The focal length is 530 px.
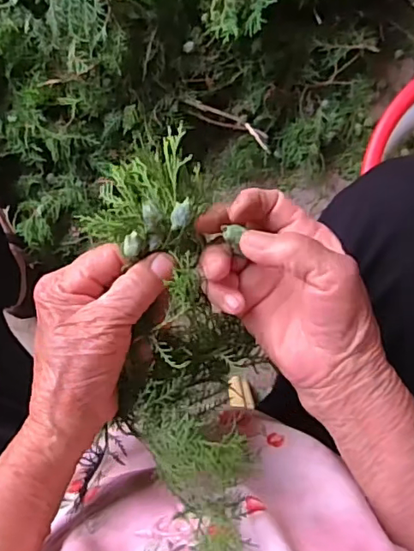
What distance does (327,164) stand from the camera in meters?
0.808

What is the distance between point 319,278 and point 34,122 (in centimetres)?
55.6

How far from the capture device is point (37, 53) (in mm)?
680

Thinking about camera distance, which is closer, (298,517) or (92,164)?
(298,517)

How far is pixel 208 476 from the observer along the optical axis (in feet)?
1.011

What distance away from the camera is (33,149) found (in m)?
0.721

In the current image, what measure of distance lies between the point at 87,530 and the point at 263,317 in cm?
16.7

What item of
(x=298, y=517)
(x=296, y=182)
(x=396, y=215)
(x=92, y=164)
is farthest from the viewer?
(x=296, y=182)

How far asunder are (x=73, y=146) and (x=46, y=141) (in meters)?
0.036

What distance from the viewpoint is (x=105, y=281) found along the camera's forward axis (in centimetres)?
30.3

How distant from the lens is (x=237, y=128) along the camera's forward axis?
75.8 centimetres

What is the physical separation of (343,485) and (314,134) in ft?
1.829

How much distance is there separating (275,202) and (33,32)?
0.503m

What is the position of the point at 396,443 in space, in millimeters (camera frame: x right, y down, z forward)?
(107, 96, 305)

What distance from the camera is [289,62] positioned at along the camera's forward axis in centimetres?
74.1

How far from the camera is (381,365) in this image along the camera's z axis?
308mm

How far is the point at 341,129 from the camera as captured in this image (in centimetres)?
79.5

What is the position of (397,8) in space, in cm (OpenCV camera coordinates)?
(27.4, -38.9, 81.4)

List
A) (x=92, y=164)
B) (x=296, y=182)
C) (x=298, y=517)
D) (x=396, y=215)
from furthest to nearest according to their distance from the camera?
(x=296, y=182)
(x=92, y=164)
(x=396, y=215)
(x=298, y=517)

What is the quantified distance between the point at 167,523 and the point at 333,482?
0.345 ft

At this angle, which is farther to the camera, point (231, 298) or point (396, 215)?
point (396, 215)

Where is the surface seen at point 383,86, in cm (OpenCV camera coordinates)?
(25.5, -27.4, 80.9)
